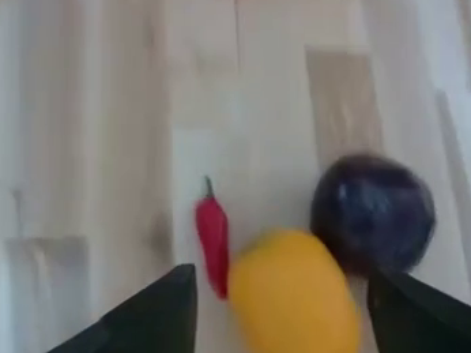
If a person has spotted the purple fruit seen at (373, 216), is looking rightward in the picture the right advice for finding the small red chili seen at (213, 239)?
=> no
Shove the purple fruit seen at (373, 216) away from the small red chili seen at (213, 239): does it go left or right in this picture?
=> right
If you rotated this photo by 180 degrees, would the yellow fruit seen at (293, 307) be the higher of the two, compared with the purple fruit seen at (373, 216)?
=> yes
